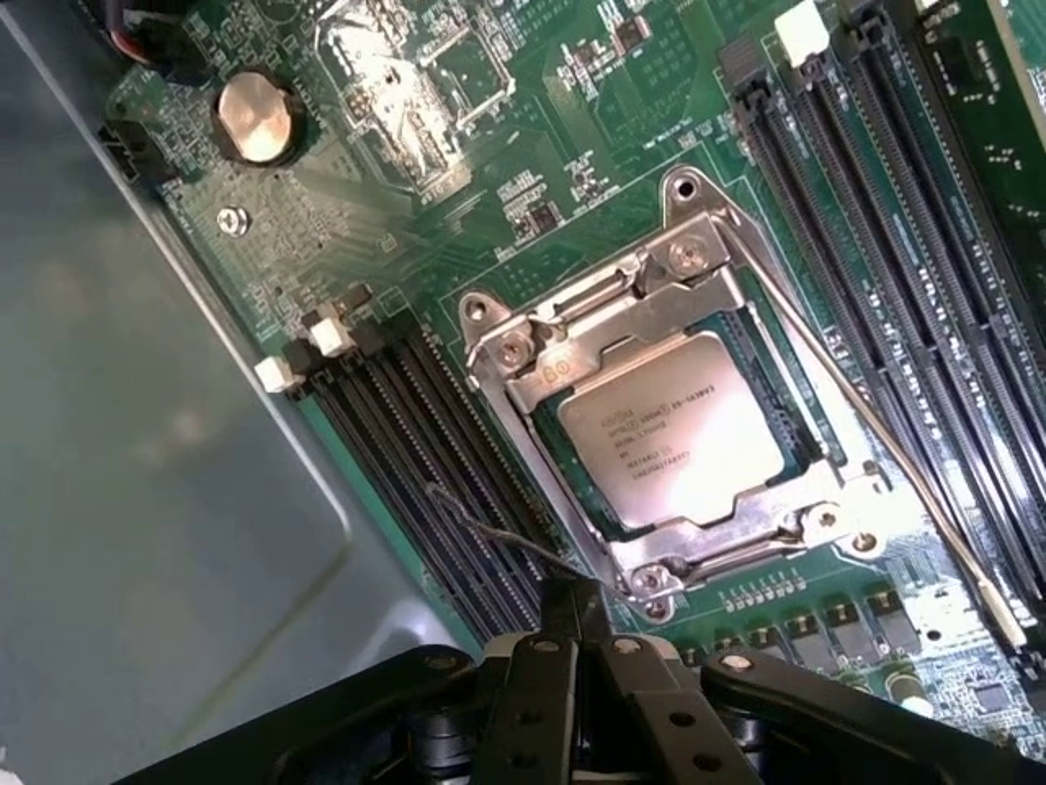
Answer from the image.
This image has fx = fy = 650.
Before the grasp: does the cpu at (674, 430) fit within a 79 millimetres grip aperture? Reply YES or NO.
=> YES.
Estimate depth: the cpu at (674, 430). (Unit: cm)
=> Roughly 15.0 centimetres.
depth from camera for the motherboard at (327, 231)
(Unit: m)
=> It's roughly 0.164 metres from the lens.
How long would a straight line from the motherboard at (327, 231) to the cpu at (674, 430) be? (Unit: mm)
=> Best guess: 100 millimetres.
